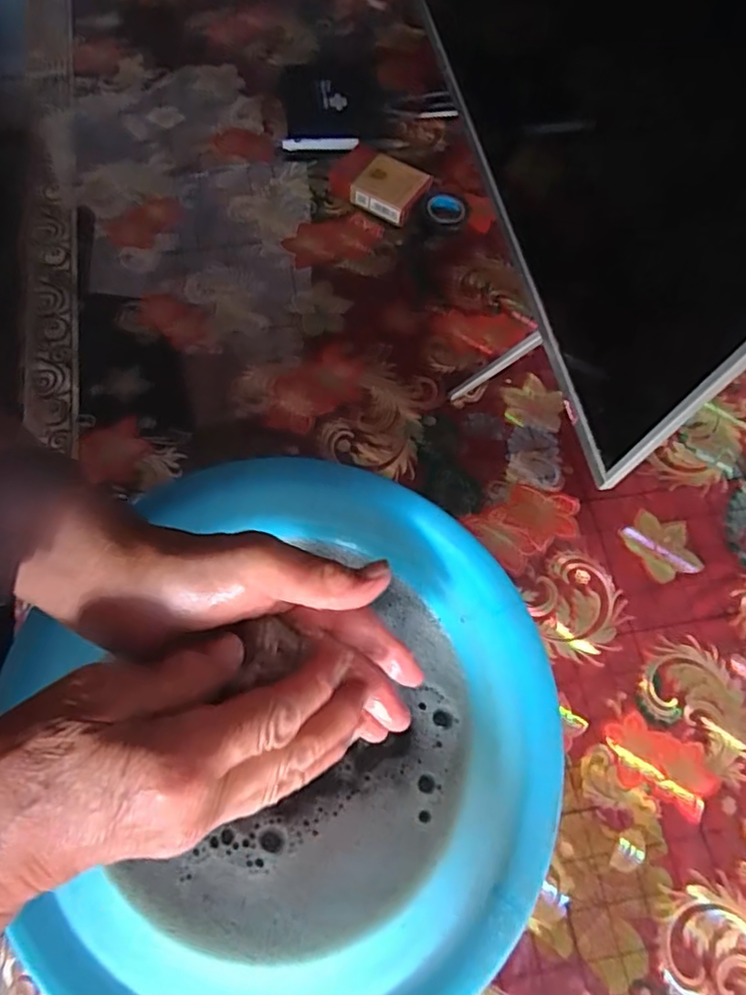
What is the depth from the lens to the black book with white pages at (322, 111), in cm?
67.0
